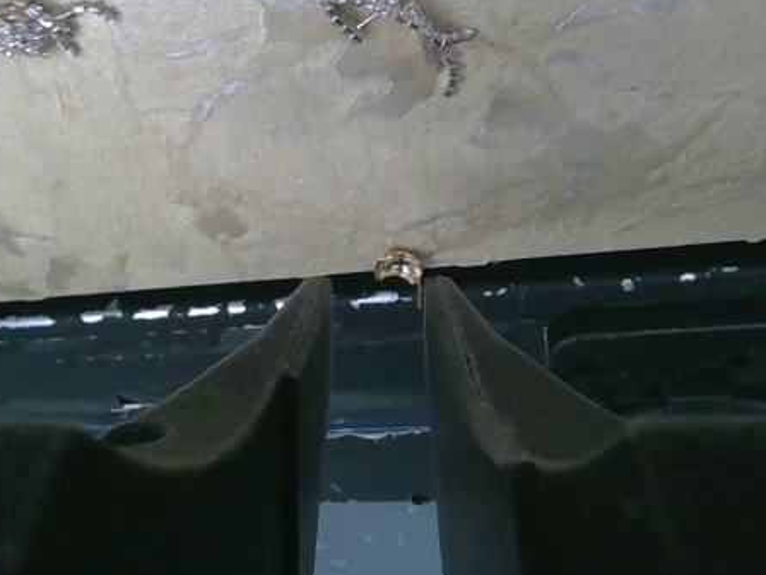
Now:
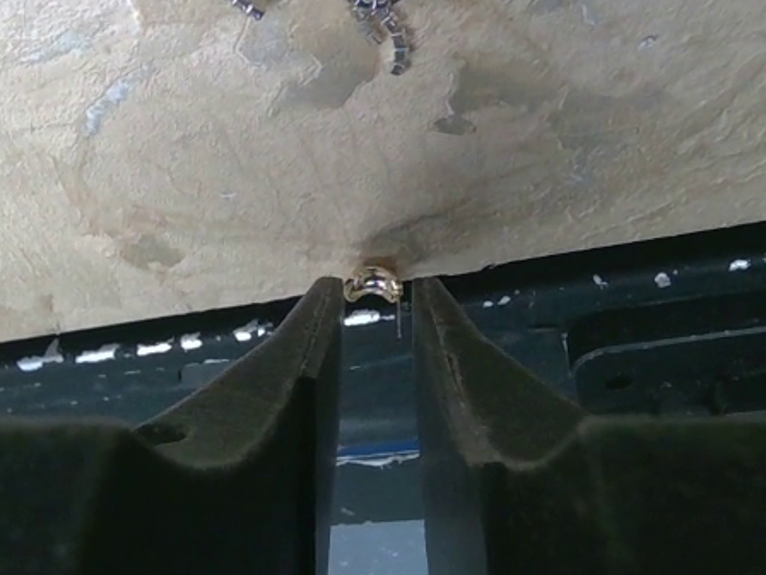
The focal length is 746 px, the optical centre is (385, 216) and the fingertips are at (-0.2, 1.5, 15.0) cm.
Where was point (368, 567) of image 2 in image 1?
[342, 552]
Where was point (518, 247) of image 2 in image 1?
[518, 247]
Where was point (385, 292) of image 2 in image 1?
[407, 275]
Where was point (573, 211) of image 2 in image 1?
[564, 220]
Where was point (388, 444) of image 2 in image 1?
[386, 419]
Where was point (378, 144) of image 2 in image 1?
[423, 150]
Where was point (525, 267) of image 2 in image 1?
[520, 265]
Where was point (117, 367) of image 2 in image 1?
[167, 325]
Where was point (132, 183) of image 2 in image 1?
[224, 163]
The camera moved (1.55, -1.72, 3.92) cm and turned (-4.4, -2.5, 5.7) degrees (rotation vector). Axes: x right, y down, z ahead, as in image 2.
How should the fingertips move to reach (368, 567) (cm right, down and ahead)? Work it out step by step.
Same point in image 1: (342, 552)
Lens distortion: small
With the camera's turn undone = (342, 552) rotated by (4.4, 2.5, -5.7) degrees = (405, 486)
Disparity in y = 486 - 567 = -81 px
Pixels from centre = 486 - 216 = 270 px
Depth = (focal length × move down - pixels from centre × move ahead) / disparity = (746 × (-1.72) - 270 × 3.92) / (-81) = (-1283.12 - 1058.4) / (-81) = -2341.52 / (-81) = 28.9 cm
Right of the camera = (x - centre x) × depth / focal length = (368 - 385) × 28.9 / 746 = -0.7 cm
Down from the camera = (y - centre y) × depth / focal length = (567 - 216) × 28.9 / 746 = 13.6 cm
From the fingertips = (right, down, depth) - fingertips = (-0.7, 13.6, 28.9) - (-0.2, 1.5, 15.0) = (-0.5, 12.1, 13.9) cm
Is that point where the fingertips would close? no
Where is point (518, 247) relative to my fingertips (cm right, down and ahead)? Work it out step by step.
Same point in image 1: (518, 247)
Lens distortion: small
With the camera's turn undone = (518, 247) rotated by (4.4, 2.5, -5.7) degrees = (551, 175)
Disparity in y = 175 - 247 = -72 px
Pixels from centre = 175 - 216 = -41 px
Depth = (focal length × move down - pixels from centre × move ahead) / disparity = (746 × (-1.72) - (-41) × 3.92) / (-72) = (-1283.12 - (-160.72)) / (-72) = -1122.4 / (-72) = 15.6 cm
Right of the camera = (x - centre x) × depth / focal length = (518 - 385) × 15.6 / 746 = 2.8 cm
Down from the camera = (y - centre y) × depth / focal length = (247 - 216) × 15.6 / 746 = 0.6 cm
From the fingertips = (right, down, depth) - fingertips = (2.8, 0.6, 15.6) - (-0.2, 1.5, 15.0) = (3.0, -0.9, 0.6) cm
Is that point where the fingertips would close? maybe
